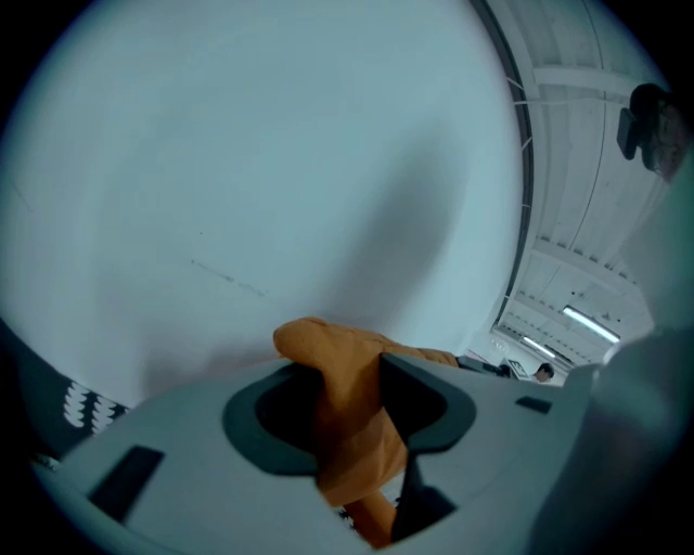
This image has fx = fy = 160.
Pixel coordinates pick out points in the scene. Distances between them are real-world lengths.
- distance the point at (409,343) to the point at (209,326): 0.511 m.
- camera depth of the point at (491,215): 0.551 m.
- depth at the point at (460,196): 0.354 m.
